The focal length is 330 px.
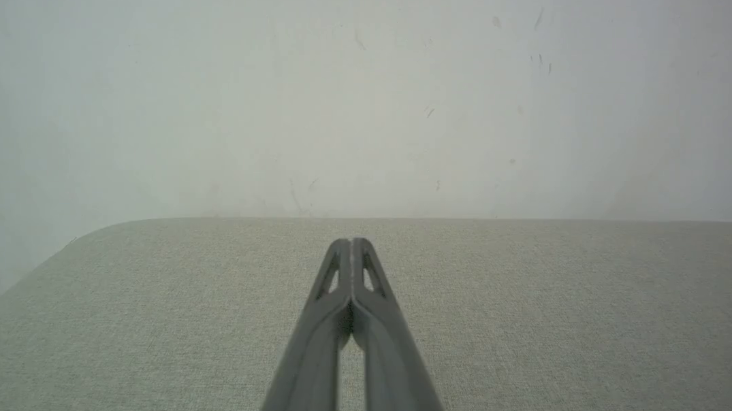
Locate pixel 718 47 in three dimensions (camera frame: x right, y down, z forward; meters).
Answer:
(0.553, -0.250, 0.503)

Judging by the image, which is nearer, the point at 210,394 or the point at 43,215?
the point at 210,394

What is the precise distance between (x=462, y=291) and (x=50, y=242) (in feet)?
2.63

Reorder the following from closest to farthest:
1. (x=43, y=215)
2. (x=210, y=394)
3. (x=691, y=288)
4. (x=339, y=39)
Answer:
(x=210, y=394) → (x=691, y=288) → (x=339, y=39) → (x=43, y=215)

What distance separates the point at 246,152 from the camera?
57.2 cm

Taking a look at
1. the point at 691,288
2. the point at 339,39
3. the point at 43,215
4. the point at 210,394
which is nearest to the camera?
the point at 210,394

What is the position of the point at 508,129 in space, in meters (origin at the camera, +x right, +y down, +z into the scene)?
(0.237, -0.126, 0.560)

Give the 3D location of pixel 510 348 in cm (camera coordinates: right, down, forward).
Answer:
(11.4, 11.3, 25.6)

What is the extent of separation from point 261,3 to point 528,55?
0.40 metres

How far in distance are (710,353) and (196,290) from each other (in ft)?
1.48

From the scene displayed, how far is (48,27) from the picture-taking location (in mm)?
477

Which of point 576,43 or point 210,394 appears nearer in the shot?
point 210,394

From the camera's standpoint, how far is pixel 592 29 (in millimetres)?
495

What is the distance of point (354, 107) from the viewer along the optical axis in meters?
0.54

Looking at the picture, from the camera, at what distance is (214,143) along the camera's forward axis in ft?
1.85

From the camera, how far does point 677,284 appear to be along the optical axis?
332 mm

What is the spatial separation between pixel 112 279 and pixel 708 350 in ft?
1.82

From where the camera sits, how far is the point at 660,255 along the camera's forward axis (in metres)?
0.39

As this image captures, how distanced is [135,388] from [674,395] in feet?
1.25

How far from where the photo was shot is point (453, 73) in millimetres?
520

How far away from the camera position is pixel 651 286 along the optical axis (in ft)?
1.08

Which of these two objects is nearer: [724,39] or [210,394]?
[210,394]

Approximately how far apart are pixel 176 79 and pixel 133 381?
45.1cm
